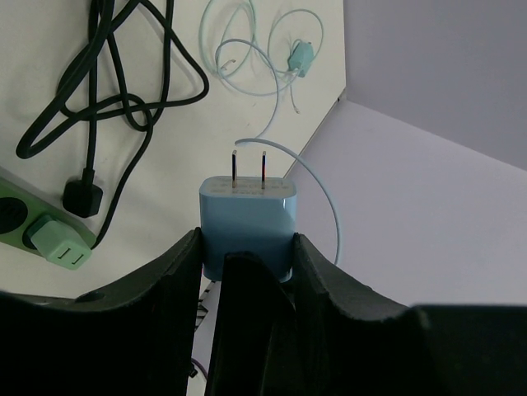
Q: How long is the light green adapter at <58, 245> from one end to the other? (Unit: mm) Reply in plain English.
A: Around 59 mm, longest side.
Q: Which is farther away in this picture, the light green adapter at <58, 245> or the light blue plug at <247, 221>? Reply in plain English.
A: Probably the light green adapter.
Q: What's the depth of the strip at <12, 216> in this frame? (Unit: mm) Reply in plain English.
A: That's 289 mm.
